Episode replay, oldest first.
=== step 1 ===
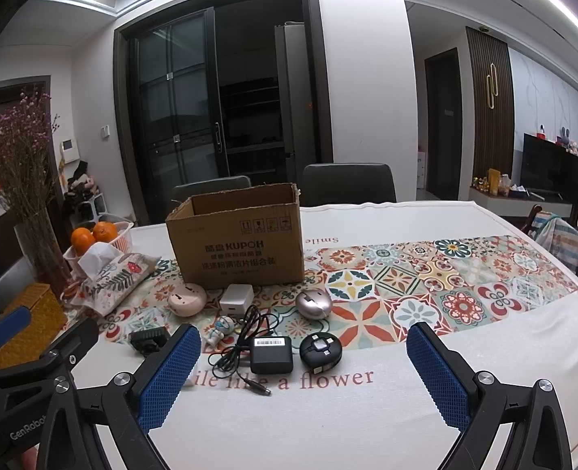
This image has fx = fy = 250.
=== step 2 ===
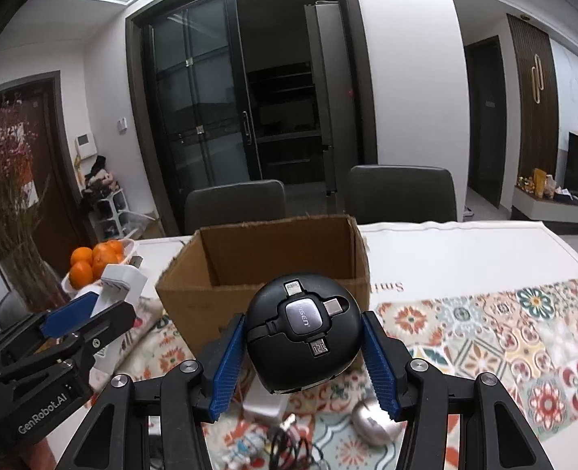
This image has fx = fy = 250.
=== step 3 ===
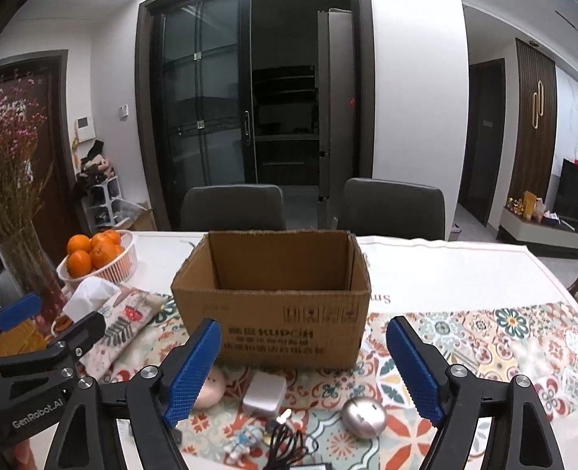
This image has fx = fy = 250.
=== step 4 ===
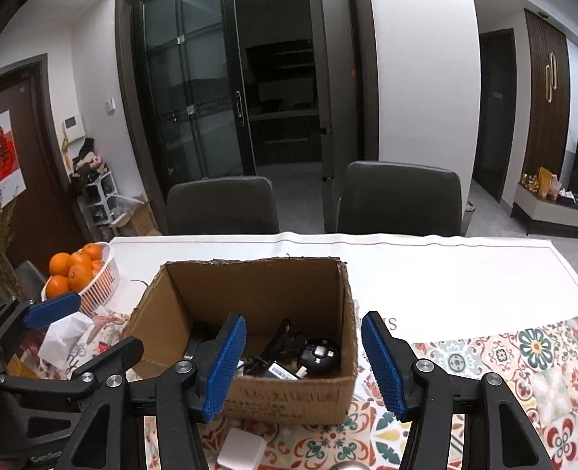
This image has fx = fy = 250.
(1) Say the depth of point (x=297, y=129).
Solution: 2.968 meters.
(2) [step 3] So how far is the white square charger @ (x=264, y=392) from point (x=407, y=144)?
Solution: 1.390 meters.
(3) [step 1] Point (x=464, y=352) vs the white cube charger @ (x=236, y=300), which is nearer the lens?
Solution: Point (x=464, y=352).
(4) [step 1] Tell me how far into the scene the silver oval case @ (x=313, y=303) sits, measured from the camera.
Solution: 0.345 meters.
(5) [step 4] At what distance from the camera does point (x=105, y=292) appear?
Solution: 0.450 meters.
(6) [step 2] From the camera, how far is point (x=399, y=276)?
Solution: 0.422 meters.
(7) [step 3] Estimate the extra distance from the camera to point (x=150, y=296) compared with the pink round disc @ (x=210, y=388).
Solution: 0.148 meters.
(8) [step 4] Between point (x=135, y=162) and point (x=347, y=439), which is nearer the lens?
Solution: Point (x=347, y=439).
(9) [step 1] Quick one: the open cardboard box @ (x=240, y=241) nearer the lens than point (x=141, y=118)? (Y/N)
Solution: Y.
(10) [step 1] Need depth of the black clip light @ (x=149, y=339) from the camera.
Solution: 0.305 meters.
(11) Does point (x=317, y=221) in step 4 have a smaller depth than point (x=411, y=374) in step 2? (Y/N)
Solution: N.
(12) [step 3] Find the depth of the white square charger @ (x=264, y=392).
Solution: 0.265 meters.
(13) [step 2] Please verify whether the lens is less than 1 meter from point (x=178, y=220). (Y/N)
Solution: N.
